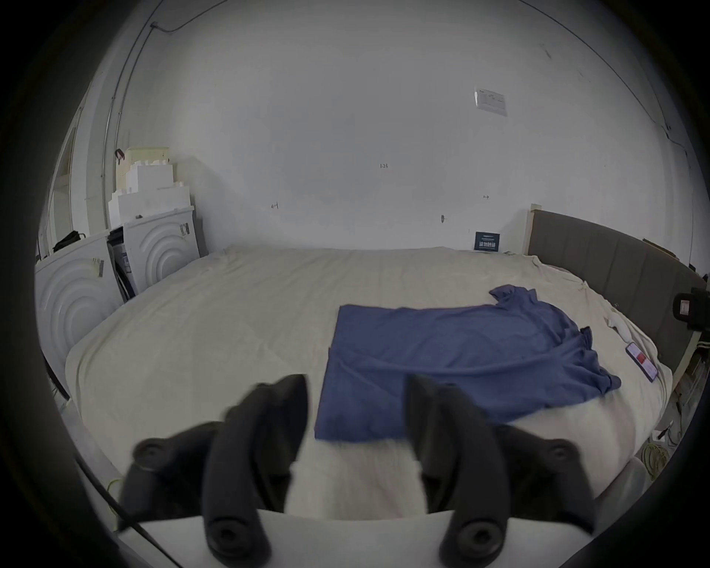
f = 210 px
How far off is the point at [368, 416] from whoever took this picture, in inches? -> 10.2in
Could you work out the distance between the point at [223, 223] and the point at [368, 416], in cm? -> 144.9cm
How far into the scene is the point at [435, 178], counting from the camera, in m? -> 1.001m
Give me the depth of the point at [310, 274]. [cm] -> 75.2cm
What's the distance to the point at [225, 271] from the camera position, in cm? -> 80.4cm
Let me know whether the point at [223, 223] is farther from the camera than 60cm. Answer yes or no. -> yes
